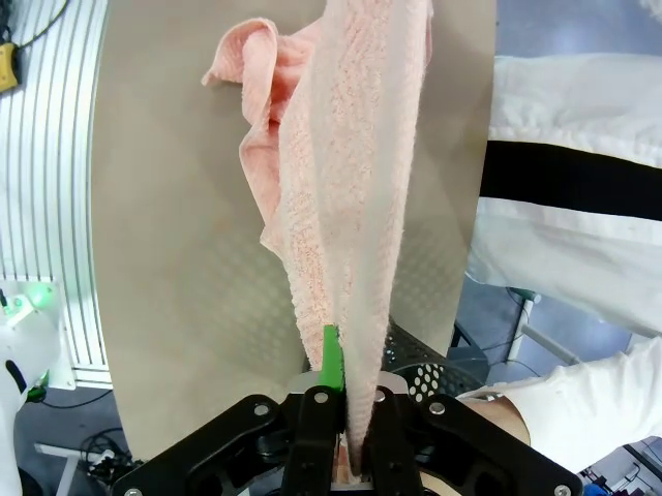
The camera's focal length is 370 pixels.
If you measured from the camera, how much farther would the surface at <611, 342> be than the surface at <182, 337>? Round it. ~180 cm
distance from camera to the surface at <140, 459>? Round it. ~57 cm
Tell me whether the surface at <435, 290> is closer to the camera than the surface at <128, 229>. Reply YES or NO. NO
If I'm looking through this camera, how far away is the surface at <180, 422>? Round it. ~56 cm
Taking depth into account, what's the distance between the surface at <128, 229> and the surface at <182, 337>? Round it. ~18 cm
